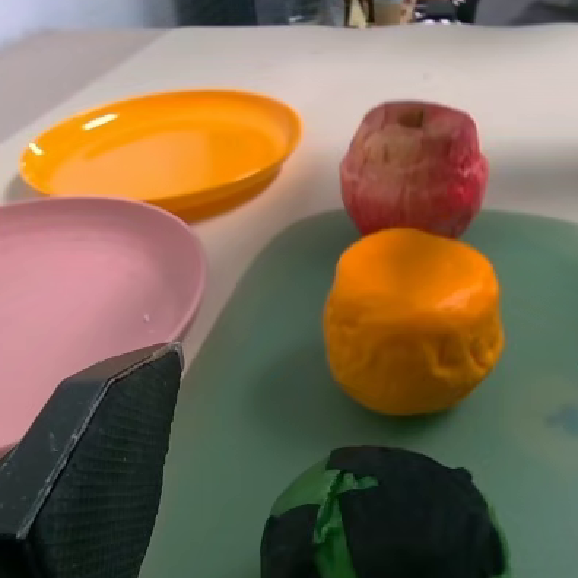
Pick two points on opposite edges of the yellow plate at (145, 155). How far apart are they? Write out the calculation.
Real span ≈ 19.2 cm
Edges: (21, 155), (289, 155)
Span in pixels = 289 - 21 = 268 px
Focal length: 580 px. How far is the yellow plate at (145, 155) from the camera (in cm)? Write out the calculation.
Depth = focal length · real span / span in pixels = 580 · 19.2 / 268 = 41.6 cm
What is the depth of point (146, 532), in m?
0.083
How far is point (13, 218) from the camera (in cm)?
33.0
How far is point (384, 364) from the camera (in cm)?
19.4
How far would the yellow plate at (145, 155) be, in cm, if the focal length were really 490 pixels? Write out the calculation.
Depth = focal length · real span / span in pixels = 490 · 19.2 / 268 = 35.1 cm
